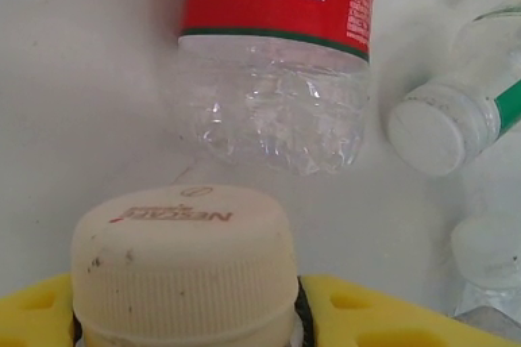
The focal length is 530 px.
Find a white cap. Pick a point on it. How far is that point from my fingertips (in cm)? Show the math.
Where the fingertips would meet: pixel (198, 303), depth ≈ 9.4 cm
White cap: pixel (184, 269), depth ≈ 6.7 cm
Forward = object depth − fingertip depth = 6.7 − 9.4 = -2.7 cm
Right of the fingertips ≈ -0.2 cm
Down from the fingertips ≈ -1.4 cm
Total distance = √(forward² + right² + down²) = √((-2.7)² + (-0.2)² + (-1.4)²) = 3.0 cm
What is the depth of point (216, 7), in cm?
15.7
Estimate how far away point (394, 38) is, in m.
0.27
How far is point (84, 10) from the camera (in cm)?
17.0
